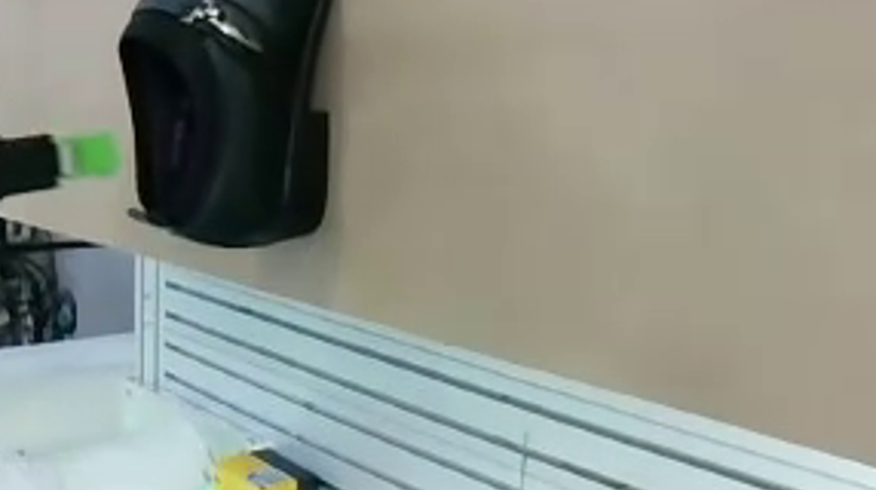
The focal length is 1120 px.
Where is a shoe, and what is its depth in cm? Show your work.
Position in the image: (219, 47)
Edges: (138, 3), (324, 13)
Size in the image = √((324 - 138)² + (13 - 3)²) = 186 px
Real size ≈ 10.1 cm
Distance = focal length × real size / size in the image = 1120 × 10.1 / 186 = 60.8 cm
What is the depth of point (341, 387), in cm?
85.5
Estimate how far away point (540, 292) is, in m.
0.504
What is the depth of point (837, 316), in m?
0.386
